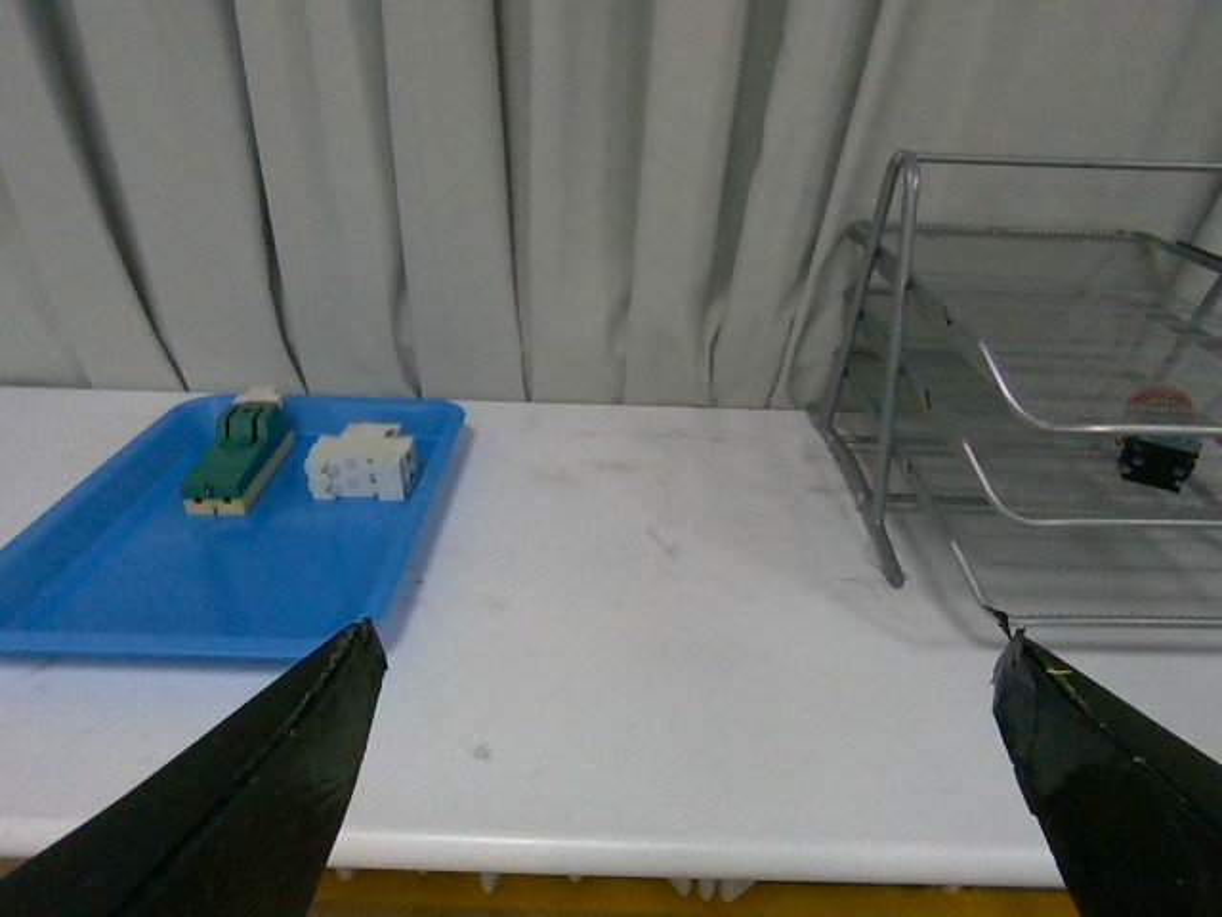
required jaw opening for the white blocky component (cm)	8.5
the green-and-cream switch block @ (239, 457) → the white blocky component @ (359, 465) length (cm)	10.1
